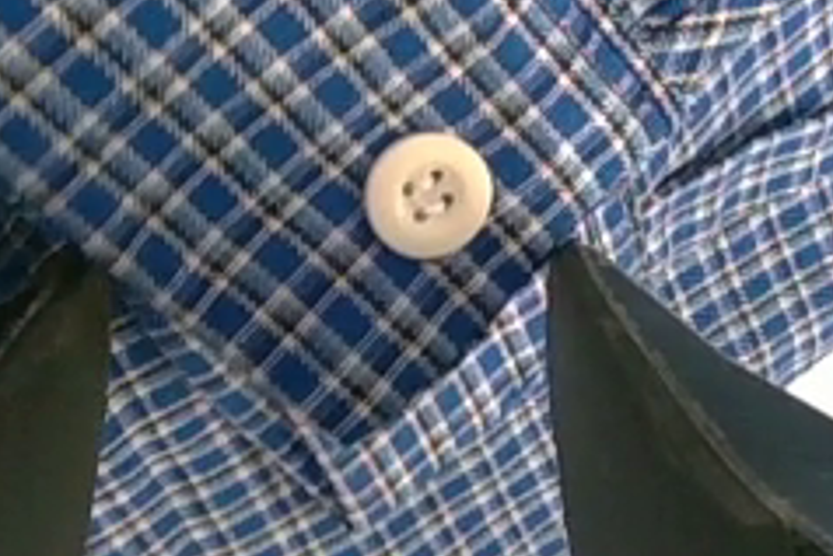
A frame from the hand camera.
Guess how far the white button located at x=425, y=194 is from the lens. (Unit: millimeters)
133 mm

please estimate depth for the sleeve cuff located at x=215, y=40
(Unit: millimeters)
121 mm

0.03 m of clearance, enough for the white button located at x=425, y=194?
Yes

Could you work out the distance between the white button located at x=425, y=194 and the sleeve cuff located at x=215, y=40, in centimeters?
2.7 cm

